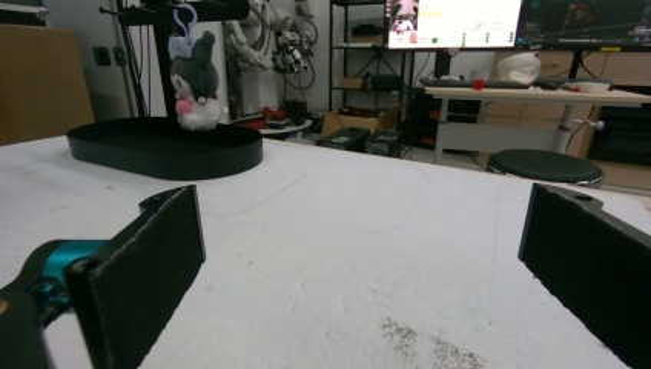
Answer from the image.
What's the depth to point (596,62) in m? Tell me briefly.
Point (596,62) sits about 1.95 m away.
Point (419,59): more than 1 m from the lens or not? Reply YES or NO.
YES
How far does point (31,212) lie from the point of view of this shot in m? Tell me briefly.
0.29 m, roughly.
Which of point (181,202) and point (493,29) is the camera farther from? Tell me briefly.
That would be point (493,29).
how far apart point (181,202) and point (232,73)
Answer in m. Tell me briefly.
Around 3.13 m, point to point.
